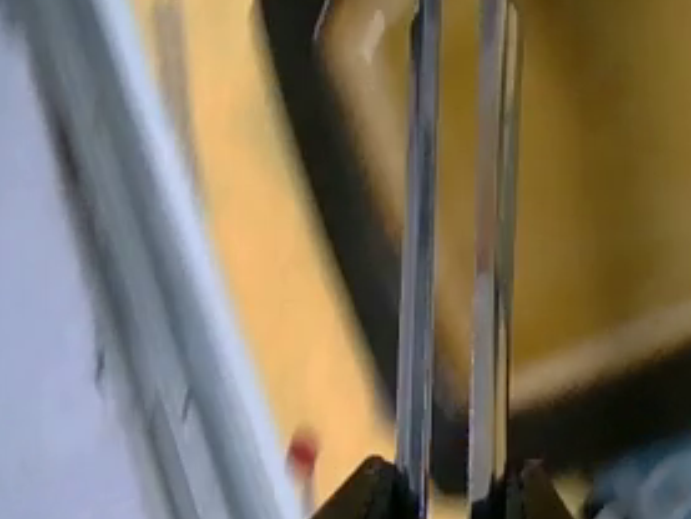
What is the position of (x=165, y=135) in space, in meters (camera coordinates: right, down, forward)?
(-0.068, -0.047, 0.406)

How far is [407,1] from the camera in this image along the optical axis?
33.3cm

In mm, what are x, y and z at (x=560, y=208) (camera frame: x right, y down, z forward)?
(66, -16, 297)

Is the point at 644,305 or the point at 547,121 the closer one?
the point at 644,305

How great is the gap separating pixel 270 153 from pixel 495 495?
0.853 feet

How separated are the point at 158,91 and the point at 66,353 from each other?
115 millimetres

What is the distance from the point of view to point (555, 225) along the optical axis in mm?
298

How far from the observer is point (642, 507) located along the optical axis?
0.277 m

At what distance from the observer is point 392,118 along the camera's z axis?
0.331 meters

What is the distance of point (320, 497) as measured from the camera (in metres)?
0.346

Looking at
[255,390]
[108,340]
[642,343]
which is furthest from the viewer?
[108,340]

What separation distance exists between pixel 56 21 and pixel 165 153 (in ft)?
0.297

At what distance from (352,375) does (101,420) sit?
12.4 cm

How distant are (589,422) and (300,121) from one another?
0.141 meters

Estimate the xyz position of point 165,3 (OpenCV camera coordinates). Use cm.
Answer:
(-6.8, -9.9, 41.1)

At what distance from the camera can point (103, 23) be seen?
0.432 metres

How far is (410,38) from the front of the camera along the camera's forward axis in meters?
0.325

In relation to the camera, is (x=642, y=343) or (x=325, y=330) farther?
(x=325, y=330)

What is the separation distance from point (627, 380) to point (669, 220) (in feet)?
0.159

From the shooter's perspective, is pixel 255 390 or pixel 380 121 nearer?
pixel 380 121

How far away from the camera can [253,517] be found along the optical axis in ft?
1.195

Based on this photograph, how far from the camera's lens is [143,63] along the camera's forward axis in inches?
16.39

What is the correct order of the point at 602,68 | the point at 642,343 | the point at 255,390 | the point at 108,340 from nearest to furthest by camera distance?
the point at 642,343 < the point at 602,68 < the point at 255,390 < the point at 108,340
